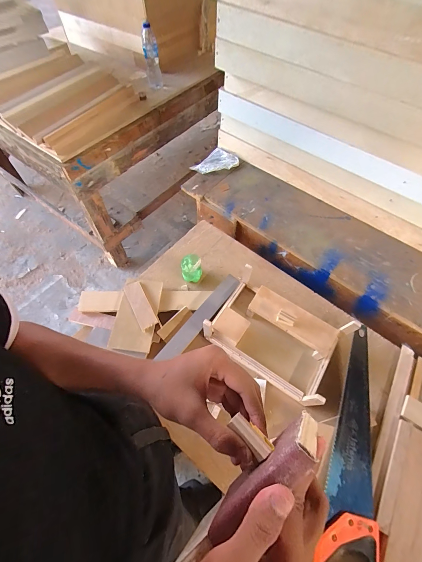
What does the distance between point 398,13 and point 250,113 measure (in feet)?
1.348

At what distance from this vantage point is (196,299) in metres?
0.727

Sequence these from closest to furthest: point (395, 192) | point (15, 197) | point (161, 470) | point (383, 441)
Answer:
point (161, 470)
point (383, 441)
point (395, 192)
point (15, 197)

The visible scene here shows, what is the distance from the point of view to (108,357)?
30.4 centimetres

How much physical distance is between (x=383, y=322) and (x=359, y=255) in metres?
0.207

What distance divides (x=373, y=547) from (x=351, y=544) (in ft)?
0.131

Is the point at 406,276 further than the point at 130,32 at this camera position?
No

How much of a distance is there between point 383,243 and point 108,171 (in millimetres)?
1139

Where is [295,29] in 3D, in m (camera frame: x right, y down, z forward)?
(0.189, -0.565, 0.594)

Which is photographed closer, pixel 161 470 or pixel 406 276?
pixel 161 470

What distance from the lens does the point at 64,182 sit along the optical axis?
109.3cm

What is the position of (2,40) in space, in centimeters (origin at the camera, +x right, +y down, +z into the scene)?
(-87.6, -101.1, 111.2)

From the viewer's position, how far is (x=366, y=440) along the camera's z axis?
0.563 m

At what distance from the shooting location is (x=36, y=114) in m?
1.046

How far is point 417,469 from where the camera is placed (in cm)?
54.7

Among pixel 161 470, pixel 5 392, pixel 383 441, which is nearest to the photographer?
pixel 5 392

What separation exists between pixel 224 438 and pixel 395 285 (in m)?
0.756

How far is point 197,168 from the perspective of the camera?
97.8cm

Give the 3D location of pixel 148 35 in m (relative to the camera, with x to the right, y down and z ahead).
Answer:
(-0.263, -1.038, 1.120)

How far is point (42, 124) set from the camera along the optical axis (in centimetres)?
106.4

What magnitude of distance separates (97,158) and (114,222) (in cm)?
44.9

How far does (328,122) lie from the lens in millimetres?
724

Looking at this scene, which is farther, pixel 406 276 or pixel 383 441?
pixel 406 276
